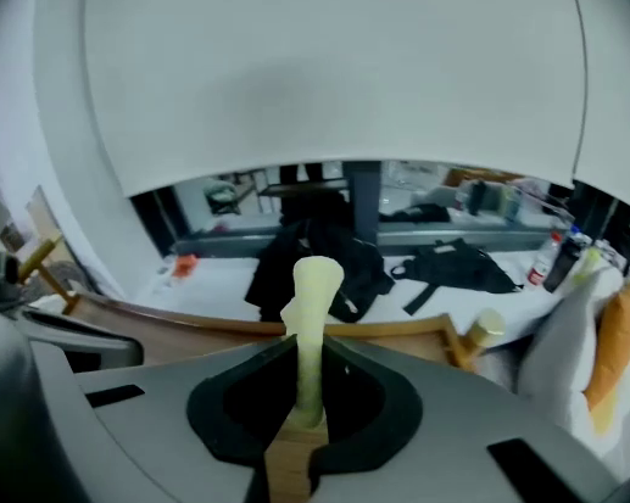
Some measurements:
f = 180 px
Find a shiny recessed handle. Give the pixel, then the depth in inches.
This photo doesn't show any shiny recessed handle.
how far away is the cloth @ 313,296 from the camera in this shot
Measure in inches.
4.2 inches
